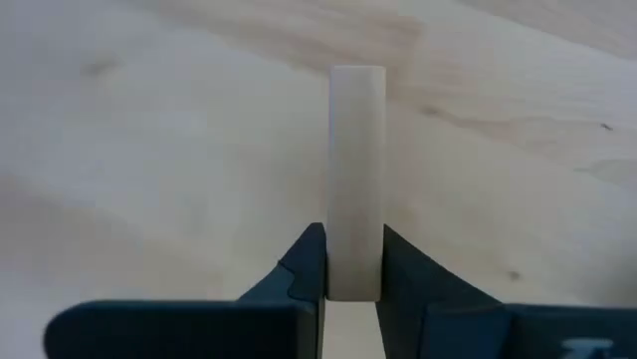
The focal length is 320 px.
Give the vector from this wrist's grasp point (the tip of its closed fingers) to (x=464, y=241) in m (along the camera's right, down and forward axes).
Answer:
(0.051, 0.006, 0.027)

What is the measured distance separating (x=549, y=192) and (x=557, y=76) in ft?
0.158

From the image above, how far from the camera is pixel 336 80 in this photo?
86 millimetres

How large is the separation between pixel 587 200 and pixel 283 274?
0.432 ft

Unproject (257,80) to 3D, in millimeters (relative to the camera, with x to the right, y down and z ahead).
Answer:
(-30, -48, 150)

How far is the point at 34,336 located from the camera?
166 millimetres

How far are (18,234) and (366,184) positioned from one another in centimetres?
19.2

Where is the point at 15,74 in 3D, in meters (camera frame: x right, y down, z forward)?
(-0.160, -0.057, 0.167)

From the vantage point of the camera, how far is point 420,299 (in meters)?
0.061

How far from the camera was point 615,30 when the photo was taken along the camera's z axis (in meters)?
0.128

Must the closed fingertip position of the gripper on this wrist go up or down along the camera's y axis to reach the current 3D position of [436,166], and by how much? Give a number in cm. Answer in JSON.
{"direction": "up", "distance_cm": 2.6}

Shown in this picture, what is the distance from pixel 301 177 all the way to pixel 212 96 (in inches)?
2.27

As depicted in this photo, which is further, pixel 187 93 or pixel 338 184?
pixel 187 93

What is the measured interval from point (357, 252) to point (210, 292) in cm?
10.0

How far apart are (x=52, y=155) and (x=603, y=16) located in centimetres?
26.1

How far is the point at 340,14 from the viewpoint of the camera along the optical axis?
0.473 feet

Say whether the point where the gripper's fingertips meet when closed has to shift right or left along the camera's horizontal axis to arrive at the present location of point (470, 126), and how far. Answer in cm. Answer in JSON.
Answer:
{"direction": "right", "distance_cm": 5.3}

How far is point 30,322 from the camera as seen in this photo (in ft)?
0.545

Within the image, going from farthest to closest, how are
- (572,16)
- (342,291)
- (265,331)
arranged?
(572,16) → (342,291) → (265,331)

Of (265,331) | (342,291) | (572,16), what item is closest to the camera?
(265,331)

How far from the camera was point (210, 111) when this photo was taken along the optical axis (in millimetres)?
153

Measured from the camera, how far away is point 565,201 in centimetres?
13.1

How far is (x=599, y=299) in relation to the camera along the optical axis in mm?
129

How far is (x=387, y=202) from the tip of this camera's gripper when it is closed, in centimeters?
3.8

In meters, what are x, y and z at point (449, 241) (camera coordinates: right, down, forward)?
(0.055, 0.025, 0.137)

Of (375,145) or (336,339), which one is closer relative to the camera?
(375,145)
